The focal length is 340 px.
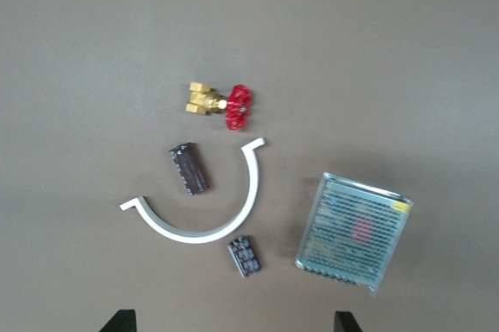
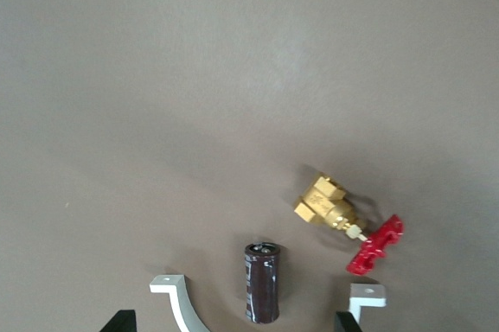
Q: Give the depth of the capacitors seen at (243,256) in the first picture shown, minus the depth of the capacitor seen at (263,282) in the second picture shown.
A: 16.5 centimetres
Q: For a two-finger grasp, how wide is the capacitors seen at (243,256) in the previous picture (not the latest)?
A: 2.9 centimetres
